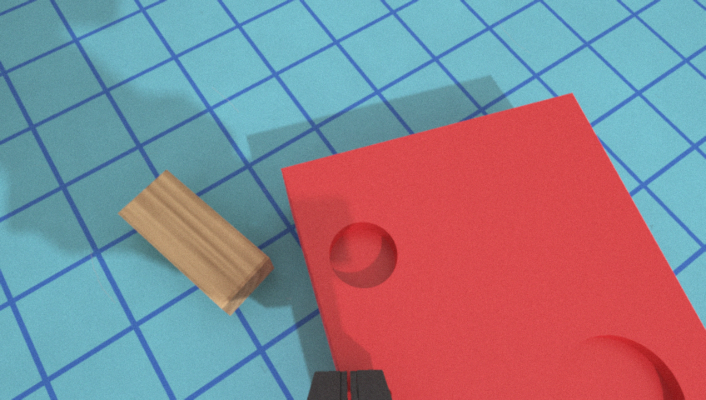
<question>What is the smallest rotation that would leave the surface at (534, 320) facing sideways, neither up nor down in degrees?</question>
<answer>About 90°</answer>
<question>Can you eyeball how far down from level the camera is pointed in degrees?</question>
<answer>About 68°</answer>
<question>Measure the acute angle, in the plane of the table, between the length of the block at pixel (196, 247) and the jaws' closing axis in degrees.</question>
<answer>About 42°</answer>
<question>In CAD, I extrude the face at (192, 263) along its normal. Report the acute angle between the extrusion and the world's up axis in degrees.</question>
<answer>About 0°</answer>
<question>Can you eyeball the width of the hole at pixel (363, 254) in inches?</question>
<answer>About 1 inch</answer>
